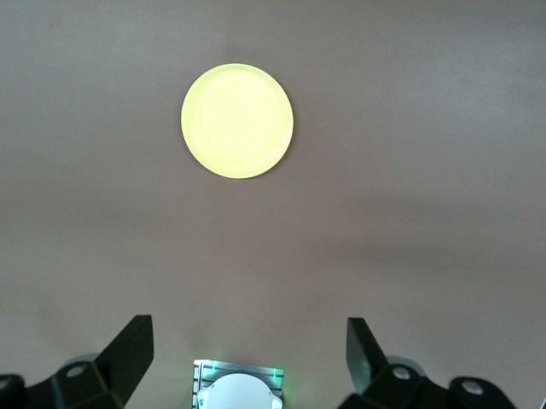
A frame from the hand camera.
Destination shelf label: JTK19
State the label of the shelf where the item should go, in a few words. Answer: JTK19
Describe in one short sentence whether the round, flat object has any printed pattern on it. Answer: It is plain, with no printed pattern visible.
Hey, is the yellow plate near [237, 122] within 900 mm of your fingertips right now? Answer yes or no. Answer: Yes.
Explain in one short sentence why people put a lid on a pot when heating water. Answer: A lid keeps heat and steam in, so the water boils faster.
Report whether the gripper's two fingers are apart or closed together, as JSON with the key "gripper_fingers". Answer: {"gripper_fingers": "apart"}
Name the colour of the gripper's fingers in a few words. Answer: Black
